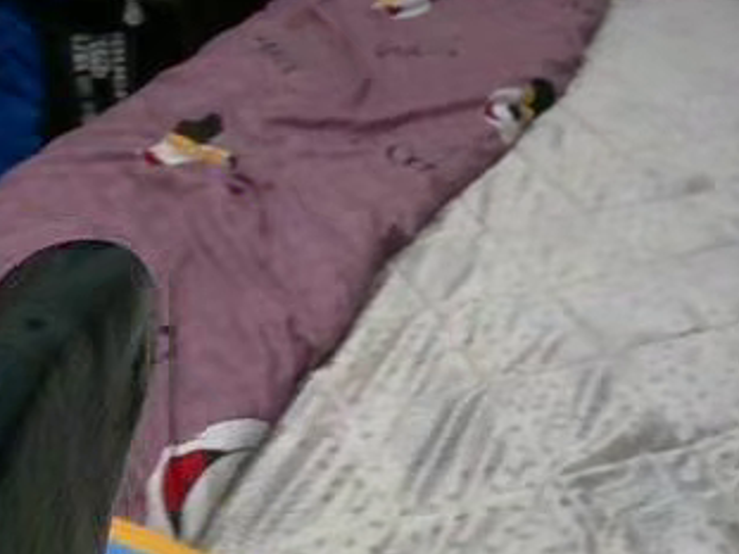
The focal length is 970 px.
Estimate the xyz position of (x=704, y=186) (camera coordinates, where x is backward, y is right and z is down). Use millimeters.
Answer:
(-878, 309, -83)

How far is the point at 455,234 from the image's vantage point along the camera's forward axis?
827 mm

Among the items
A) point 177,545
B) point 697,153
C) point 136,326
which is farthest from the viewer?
point 697,153

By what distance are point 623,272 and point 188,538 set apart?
1.333 feet

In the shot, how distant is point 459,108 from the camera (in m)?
0.96

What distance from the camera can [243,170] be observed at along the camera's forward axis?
868 millimetres

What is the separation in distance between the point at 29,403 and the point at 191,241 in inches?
28.58

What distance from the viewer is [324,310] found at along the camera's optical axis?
0.71 m

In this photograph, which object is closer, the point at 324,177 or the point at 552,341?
the point at 552,341

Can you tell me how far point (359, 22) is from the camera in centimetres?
114.1

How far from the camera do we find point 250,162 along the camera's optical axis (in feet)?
2.88

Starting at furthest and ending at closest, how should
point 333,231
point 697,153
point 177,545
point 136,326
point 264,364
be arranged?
point 697,153
point 333,231
point 264,364
point 177,545
point 136,326

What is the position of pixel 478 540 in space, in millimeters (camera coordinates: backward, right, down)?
(-558, 62, 152)

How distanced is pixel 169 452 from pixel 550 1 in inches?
32.61

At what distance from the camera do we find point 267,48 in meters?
1.10

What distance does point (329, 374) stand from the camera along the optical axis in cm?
68.2

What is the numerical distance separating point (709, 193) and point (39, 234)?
1.941 ft

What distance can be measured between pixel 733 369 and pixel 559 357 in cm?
12.1

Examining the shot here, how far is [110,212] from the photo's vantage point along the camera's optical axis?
2.765 ft

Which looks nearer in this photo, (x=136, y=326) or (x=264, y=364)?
(x=136, y=326)

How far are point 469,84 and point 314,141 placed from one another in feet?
0.65

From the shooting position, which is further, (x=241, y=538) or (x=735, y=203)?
(x=735, y=203)

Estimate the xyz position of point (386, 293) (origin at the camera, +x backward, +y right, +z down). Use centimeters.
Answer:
(-75.8, 1.2, 1.3)
